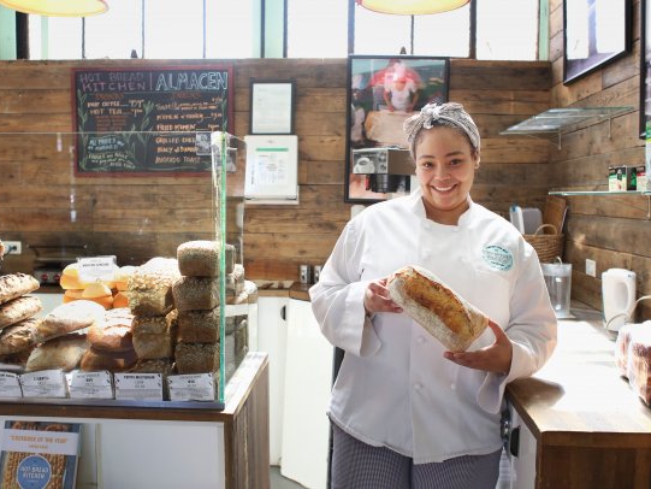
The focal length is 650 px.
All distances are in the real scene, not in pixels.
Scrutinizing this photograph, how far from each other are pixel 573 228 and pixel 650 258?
797 millimetres

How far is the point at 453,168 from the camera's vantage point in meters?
1.51

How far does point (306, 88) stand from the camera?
351cm

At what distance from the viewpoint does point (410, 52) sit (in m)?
3.60

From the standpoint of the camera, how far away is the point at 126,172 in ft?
5.16

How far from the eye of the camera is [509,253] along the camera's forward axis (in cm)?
150

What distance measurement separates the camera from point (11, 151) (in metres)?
1.66

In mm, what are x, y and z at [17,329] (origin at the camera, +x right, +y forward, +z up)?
(-699, 1481, -193)

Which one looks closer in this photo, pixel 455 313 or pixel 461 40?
pixel 455 313

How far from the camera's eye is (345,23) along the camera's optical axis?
3.61 metres

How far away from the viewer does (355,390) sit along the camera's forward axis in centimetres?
156

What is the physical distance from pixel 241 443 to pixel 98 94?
2594 millimetres

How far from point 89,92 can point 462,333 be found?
9.53 feet

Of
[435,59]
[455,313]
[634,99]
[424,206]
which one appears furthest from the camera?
[435,59]

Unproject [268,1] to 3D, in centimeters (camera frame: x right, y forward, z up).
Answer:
(-31, 360, 134)

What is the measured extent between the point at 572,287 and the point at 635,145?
888 millimetres

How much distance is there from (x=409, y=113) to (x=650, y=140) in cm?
193

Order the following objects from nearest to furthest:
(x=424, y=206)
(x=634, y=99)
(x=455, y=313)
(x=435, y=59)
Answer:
(x=455, y=313), (x=424, y=206), (x=634, y=99), (x=435, y=59)

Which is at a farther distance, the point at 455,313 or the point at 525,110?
the point at 525,110

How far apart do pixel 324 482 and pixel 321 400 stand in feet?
1.27

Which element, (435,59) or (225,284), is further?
(435,59)

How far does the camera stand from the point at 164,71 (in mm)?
3532

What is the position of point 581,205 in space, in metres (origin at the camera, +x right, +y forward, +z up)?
(1.14, 2.91, 0.17)
